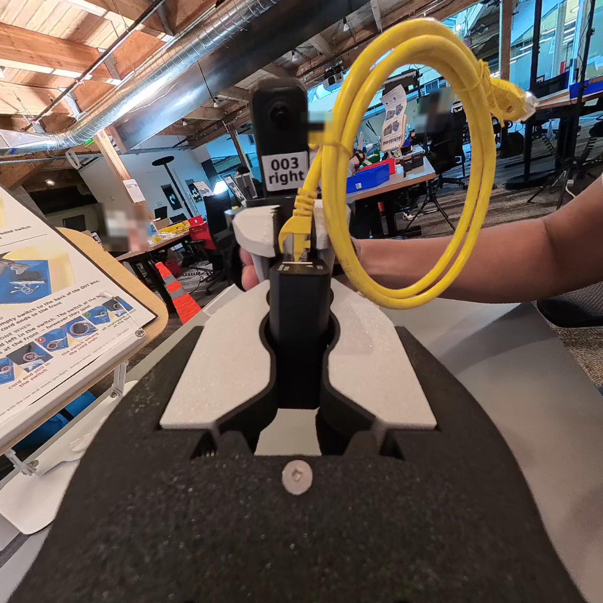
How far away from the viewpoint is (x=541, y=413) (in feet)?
0.777

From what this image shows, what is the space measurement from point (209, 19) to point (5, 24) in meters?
2.346

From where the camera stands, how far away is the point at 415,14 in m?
4.857

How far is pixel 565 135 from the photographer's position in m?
2.424

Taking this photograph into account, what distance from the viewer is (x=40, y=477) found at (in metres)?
0.366

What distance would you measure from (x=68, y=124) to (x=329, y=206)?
23.874ft

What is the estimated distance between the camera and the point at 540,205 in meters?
2.342

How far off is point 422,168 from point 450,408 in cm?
206.3

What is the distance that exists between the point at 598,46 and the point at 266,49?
414.1 cm

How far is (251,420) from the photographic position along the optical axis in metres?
0.069

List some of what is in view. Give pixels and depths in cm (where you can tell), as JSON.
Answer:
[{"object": "black switch", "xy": [298, 326], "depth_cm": 8.5}, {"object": "instruction board", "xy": [65, 310], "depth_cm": 35.2}, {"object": "orange cone", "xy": [177, 290], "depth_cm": 195.7}, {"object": "yellow ethernet cord", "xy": [401, 301]}]

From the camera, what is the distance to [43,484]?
13.90 inches

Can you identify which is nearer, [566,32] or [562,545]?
[562,545]

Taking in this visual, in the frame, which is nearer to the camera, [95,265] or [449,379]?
[449,379]

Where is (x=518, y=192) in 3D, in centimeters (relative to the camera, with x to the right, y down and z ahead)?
(240.0, -120.2, 280.3)

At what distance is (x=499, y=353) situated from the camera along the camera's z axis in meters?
0.307

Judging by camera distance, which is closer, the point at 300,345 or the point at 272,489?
the point at 272,489

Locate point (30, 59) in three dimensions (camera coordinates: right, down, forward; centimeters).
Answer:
(-332.3, -297.2, 310.7)
